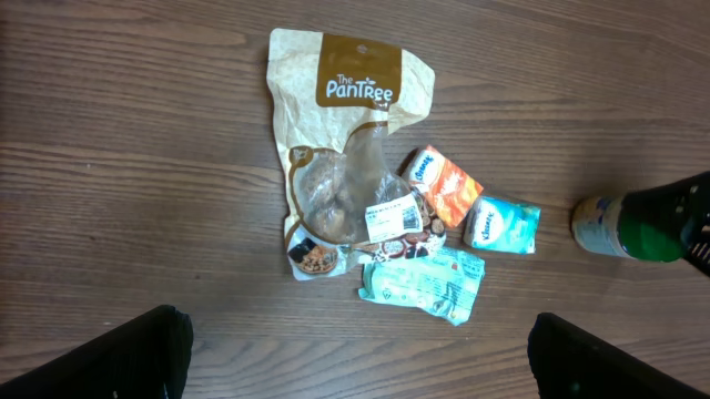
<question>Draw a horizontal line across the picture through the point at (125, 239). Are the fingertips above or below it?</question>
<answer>below</answer>
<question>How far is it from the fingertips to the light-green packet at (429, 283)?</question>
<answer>26.4cm</answer>
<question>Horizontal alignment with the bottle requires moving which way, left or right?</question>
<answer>right</answer>
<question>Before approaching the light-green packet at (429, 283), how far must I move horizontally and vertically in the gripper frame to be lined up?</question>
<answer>7.1cm right and 15.1cm down</answer>
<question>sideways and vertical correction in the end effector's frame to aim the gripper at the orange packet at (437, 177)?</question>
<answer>7.8cm right and 6.1cm down</answer>
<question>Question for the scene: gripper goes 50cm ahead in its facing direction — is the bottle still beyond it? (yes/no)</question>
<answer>no</answer>
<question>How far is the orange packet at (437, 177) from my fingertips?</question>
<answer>27.0cm</answer>
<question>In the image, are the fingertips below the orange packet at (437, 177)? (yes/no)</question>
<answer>yes</answer>
